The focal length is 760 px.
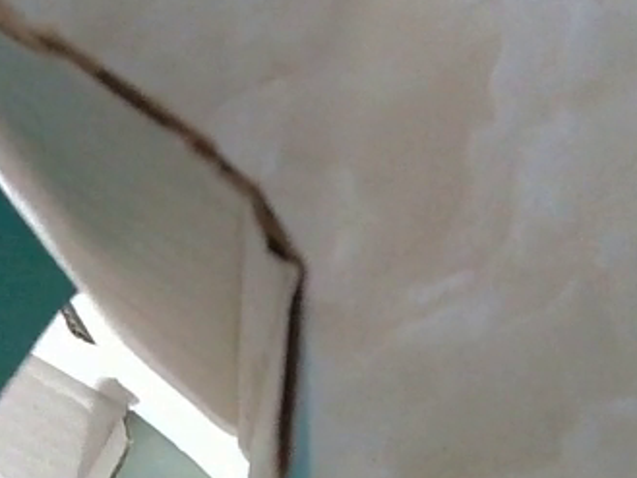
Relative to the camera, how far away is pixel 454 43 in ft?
0.557

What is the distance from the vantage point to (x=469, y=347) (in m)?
0.149

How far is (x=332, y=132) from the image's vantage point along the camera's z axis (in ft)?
0.556

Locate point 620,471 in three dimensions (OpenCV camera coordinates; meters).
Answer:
(0.054, 0.042, 0.137)

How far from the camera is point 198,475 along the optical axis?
0.152m

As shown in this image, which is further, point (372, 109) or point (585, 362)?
point (372, 109)

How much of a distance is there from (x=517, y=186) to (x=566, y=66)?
0.027 meters

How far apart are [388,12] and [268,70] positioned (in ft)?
0.095

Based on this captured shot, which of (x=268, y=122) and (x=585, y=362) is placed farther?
(x=268, y=122)

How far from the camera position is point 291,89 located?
0.175 m

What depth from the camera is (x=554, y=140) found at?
0.159 m

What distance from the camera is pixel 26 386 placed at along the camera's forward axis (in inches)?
6.53

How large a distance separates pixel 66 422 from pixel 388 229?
8.2 centimetres

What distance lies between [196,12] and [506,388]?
112mm

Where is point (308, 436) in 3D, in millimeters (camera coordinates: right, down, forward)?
(-2, 40, 150)

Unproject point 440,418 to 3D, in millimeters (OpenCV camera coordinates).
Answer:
(23, 35, 146)

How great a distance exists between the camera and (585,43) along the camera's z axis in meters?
0.164

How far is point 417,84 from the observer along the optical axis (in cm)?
16.9

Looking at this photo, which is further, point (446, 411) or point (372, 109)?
point (372, 109)

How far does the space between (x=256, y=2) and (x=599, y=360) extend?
109mm

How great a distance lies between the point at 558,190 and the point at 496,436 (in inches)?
1.95
